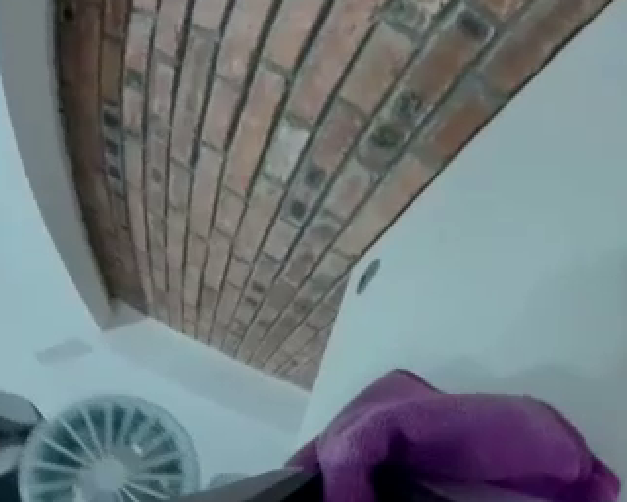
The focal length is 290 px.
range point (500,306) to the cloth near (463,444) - 4.6 inches
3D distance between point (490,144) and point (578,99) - 4.6 inches
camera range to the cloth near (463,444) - 3.0 inches
